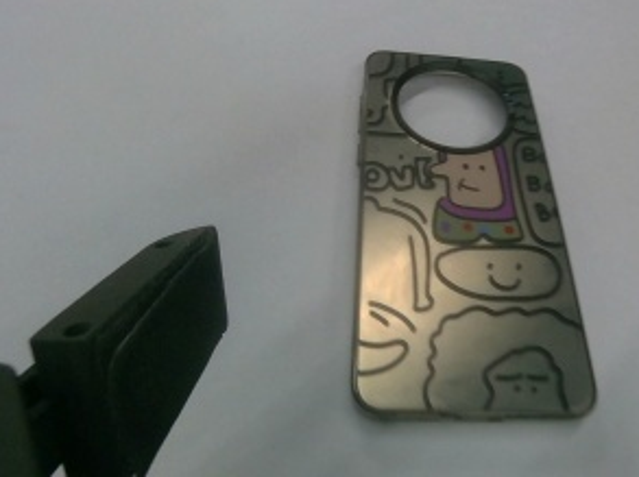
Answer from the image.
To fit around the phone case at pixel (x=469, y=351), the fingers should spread 77 mm.
